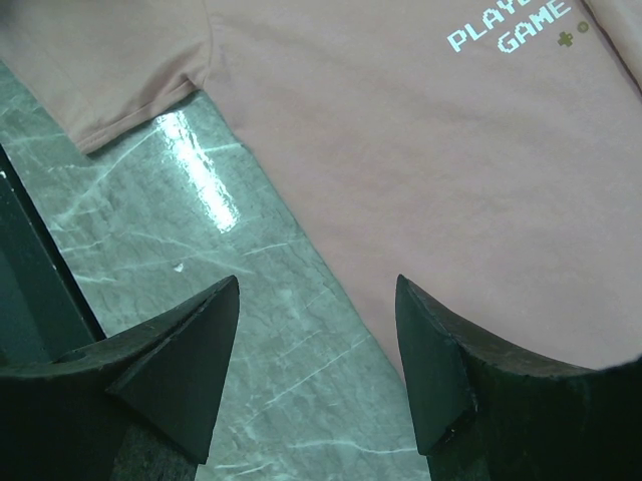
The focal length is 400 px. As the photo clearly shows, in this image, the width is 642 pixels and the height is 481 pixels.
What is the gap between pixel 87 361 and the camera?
7.2 centimetres

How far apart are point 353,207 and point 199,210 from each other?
0.359 feet

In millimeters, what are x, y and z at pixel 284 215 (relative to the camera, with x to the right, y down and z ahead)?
(-31, -16, 276)

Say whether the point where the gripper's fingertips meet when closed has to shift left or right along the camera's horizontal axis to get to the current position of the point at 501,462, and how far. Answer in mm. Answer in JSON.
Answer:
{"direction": "right", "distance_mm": 33}

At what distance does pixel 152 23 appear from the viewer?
0.927 feet

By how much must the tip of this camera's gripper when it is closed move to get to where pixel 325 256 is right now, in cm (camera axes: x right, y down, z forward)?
(0.3, -0.6, 12.4)

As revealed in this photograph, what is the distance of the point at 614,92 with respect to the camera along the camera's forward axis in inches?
10.23

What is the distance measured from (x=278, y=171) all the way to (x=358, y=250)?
0.256 ft

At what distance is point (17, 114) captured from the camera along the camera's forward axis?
28.9 centimetres

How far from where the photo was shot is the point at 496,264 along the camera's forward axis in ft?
0.873

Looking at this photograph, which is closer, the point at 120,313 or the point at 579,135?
the point at 579,135

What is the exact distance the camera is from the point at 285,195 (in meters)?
0.276

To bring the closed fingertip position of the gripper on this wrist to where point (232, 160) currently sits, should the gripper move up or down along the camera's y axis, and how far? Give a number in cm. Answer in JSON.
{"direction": "up", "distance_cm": 7.3}

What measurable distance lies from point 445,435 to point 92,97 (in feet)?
1.032

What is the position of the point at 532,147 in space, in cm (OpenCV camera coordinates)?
(13.6, -6.1, 26.3)

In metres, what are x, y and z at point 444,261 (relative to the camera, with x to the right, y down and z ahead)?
(0.079, 0.015, 0.269)

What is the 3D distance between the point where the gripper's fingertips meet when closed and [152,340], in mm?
71

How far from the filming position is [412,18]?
0.882ft

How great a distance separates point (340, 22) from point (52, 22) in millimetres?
212

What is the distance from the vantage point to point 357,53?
0.272 meters

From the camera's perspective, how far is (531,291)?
0.865ft

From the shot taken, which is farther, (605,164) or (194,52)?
(194,52)

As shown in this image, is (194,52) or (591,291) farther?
(194,52)

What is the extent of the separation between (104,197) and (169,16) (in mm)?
139
